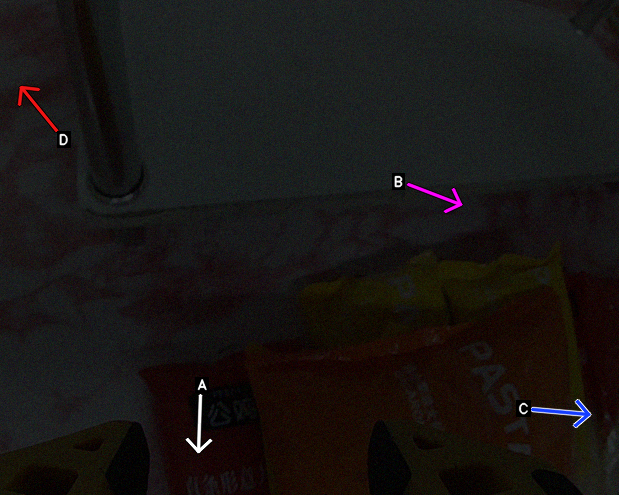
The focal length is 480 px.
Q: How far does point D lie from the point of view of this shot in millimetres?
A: 288 mm.
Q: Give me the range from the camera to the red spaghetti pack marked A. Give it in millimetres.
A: 212 mm.
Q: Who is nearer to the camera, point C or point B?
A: Point C.
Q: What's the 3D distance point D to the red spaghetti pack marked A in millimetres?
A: 278 mm.
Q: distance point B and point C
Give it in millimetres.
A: 188 mm.
